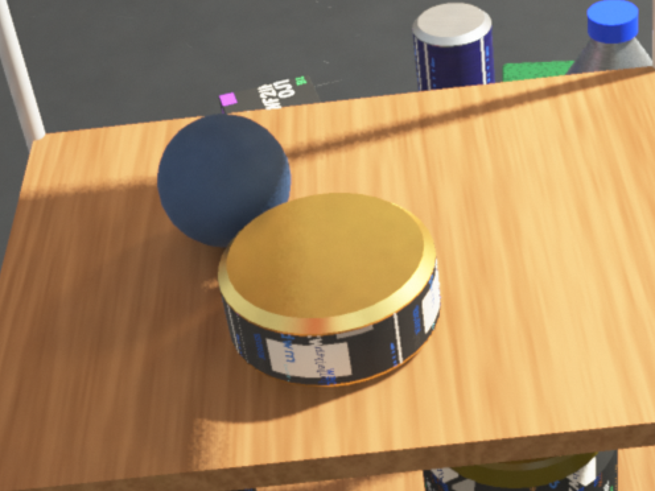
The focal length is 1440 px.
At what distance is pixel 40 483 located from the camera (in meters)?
0.527

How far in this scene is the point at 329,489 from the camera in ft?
2.652

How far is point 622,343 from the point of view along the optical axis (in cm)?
54.6

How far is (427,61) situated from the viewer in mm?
956

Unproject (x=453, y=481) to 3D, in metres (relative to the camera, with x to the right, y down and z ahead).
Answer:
(0.055, 0.103, 0.626)

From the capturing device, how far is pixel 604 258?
587 mm

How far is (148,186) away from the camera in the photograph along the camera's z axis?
667mm

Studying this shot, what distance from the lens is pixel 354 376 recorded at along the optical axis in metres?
0.540

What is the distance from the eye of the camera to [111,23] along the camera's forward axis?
129.1 cm

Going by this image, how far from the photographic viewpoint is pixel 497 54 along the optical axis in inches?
46.10
